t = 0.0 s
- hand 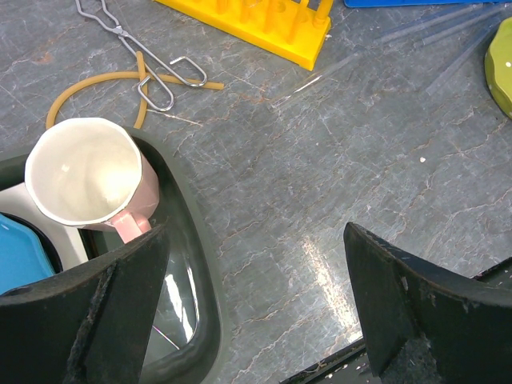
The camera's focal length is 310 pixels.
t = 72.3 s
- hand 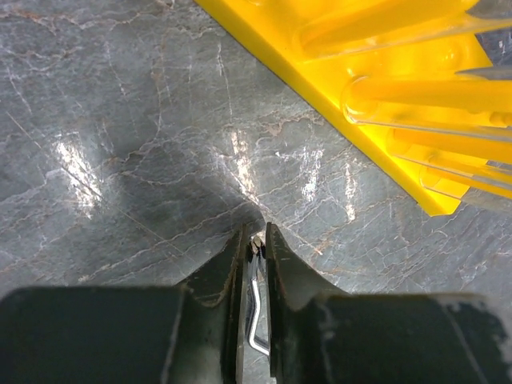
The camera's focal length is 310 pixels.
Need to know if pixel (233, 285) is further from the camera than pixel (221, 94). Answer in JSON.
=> {"result": false}
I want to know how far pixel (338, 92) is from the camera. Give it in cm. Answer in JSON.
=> {"result_cm": 13.4}
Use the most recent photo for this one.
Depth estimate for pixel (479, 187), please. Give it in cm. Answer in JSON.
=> {"result_cm": 14.2}
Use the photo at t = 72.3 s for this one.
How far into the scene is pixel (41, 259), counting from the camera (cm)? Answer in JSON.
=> {"result_cm": 12.4}
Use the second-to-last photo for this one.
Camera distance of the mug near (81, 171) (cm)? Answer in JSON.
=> {"result_cm": 25.4}
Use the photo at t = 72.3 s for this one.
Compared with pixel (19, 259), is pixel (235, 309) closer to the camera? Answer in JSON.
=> {"result": true}
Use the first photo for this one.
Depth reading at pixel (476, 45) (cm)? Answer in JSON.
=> {"result_cm": 44.1}
